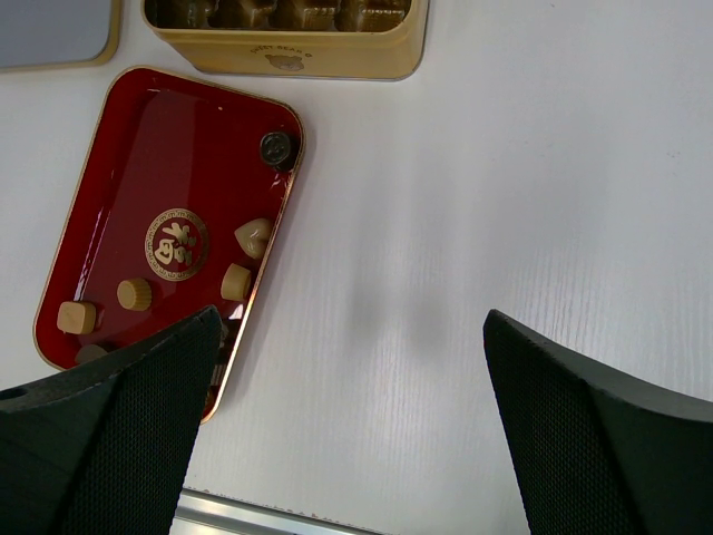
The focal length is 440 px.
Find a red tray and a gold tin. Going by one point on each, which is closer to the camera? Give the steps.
Red tray: at (174, 162), depth ≈ 33.4 cm
Gold tin: at (390, 55), depth ≈ 26.9 cm
Compare the depths: 26.9 < 33.4
Closer to the camera: gold tin
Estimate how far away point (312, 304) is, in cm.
30.8
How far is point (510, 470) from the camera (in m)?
0.277
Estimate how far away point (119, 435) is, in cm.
8.8
